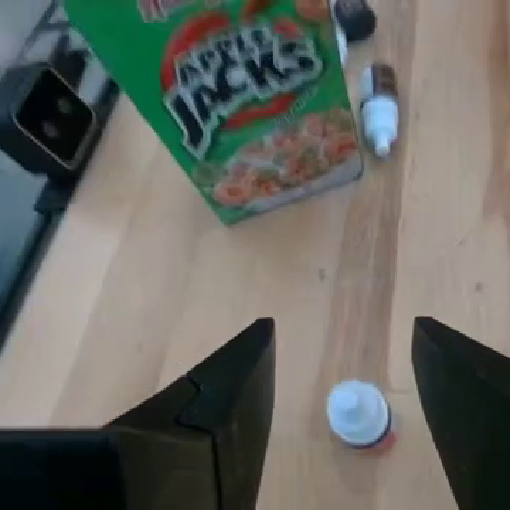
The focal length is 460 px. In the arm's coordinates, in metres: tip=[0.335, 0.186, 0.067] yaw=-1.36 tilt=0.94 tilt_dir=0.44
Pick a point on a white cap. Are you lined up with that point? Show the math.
White cap: at (359, 415)
Spot straight below the gripper: (373, 381)
Error right in the picture ≈ -0.003 m
Error up in the picture ≈ -0.012 m
Picture right, in the arm's axes = (cos(yaw), sin(yaw)) = (cos(-1.36), sin(-1.36)) = (0.209, -0.978)
Picture up, in the arm's axes = (-sin(yaw), cos(yaw)) = (0.978, 0.209)
Move = error right × picture right + error up × picture up = -0.003 × (0.209, -0.978) + (-0.012) × (0.978, 0.209) = (-0.012, 0.000) m
New position = tip + move = (0.335, 0.186) + (-0.012, 0.000) = (0.323, 0.186) m
Distance to move = √((-0.012)² + 0.000²) = 0.012 m
Lined up (within 0.02 m)? 0.012 < 0.02, so yes
